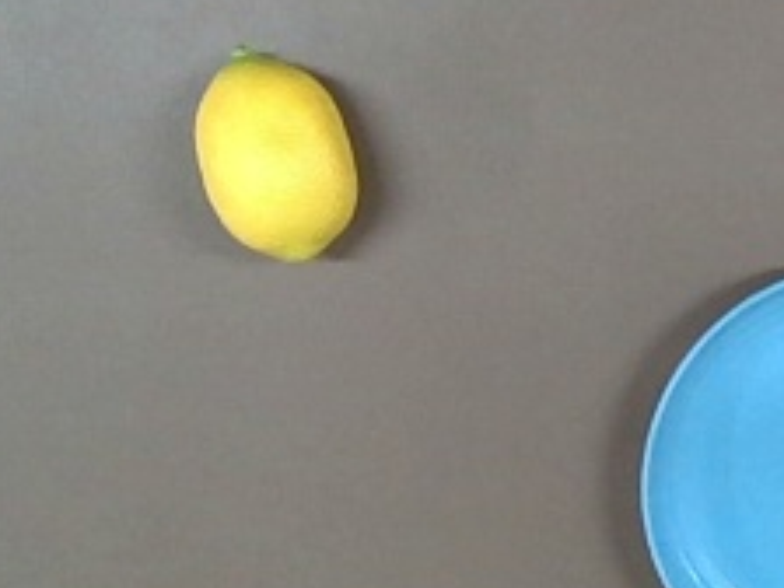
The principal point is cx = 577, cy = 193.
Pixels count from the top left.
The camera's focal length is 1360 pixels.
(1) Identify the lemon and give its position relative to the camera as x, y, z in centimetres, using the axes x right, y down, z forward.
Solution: (-12.2, -1.4, 54.5)
